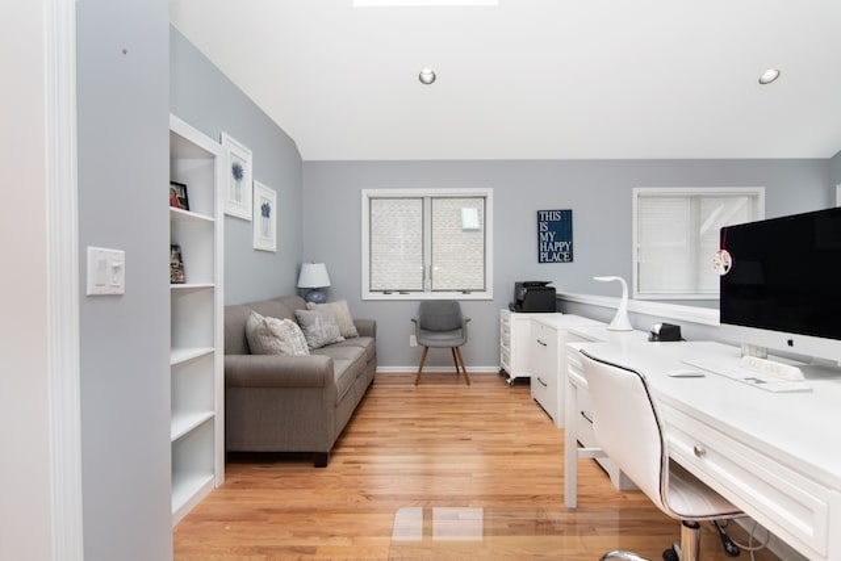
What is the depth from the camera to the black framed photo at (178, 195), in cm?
188.3
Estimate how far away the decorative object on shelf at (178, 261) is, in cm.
189.6
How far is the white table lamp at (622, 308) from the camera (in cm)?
236.7
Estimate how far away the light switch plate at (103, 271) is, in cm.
84.2
